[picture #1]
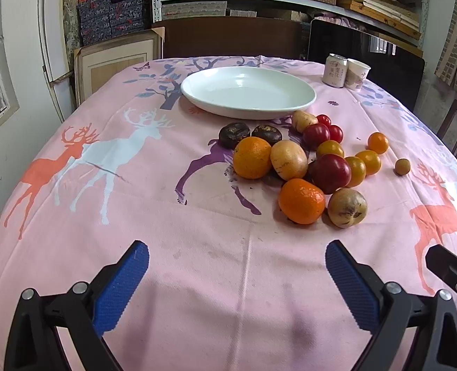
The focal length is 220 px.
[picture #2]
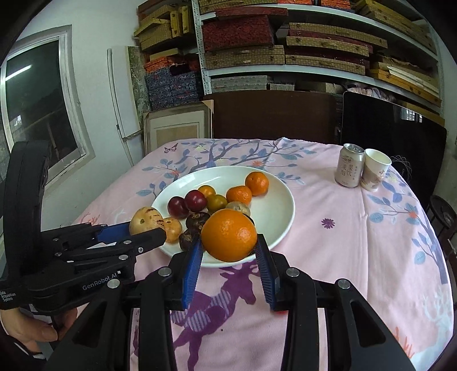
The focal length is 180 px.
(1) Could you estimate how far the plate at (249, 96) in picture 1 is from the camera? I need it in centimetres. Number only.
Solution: 39.6
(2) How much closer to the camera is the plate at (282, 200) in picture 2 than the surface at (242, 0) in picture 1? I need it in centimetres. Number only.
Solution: 65.8
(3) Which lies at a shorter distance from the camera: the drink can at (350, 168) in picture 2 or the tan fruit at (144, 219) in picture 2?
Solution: tan fruit
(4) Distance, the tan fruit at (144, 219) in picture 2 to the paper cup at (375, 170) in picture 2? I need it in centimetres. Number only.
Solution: 42.9
